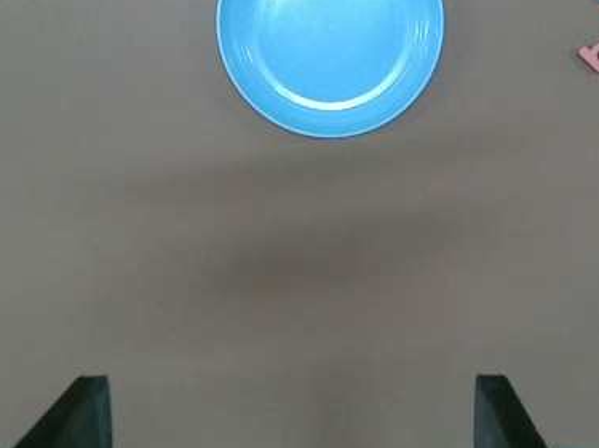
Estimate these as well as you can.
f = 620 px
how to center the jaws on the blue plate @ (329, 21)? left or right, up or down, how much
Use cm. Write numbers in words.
Right by one centimetre, then up by fifteen centimetres
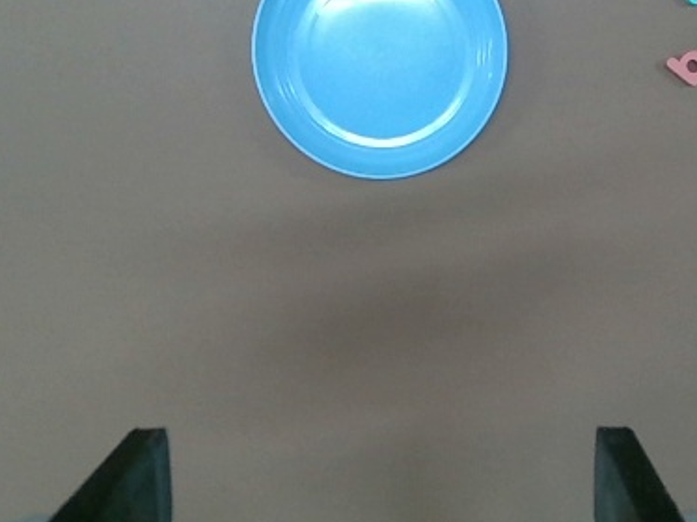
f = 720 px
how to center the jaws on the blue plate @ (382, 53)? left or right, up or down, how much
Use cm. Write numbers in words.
Left by three centimetres, then up by twelve centimetres
